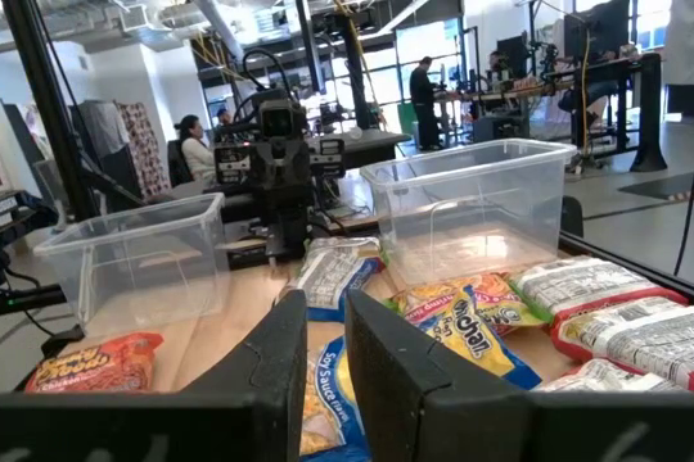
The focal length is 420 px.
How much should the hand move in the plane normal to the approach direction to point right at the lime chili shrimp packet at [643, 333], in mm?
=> right by 265 millimeters and down by 131 millimeters
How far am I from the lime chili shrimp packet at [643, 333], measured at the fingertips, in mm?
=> ~346 millimeters
